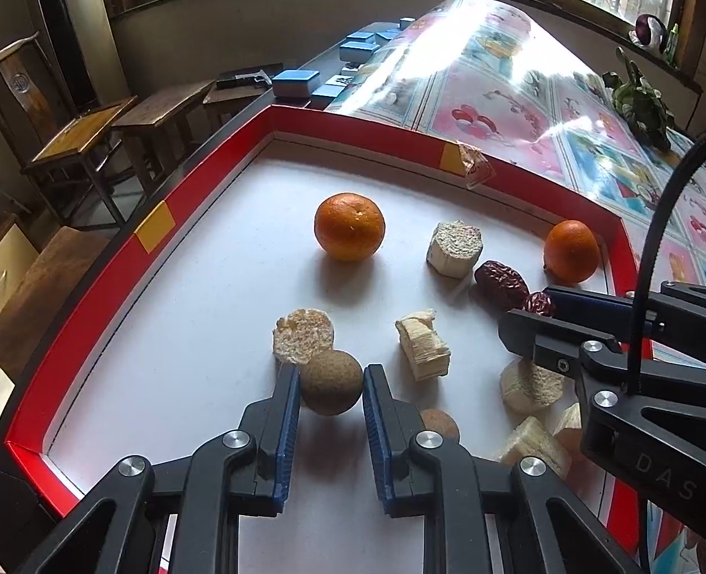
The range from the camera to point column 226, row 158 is 0.194m.
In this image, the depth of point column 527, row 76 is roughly 0.326m.
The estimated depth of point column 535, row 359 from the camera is 0.114m.
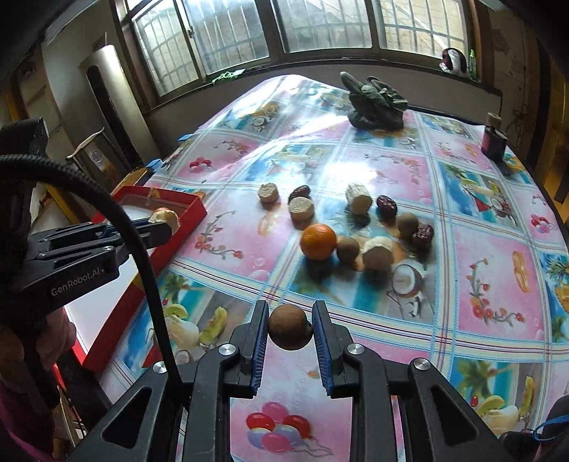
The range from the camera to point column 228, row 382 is 0.063m.
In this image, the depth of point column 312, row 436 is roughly 0.110m.
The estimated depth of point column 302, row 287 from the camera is 0.187m.
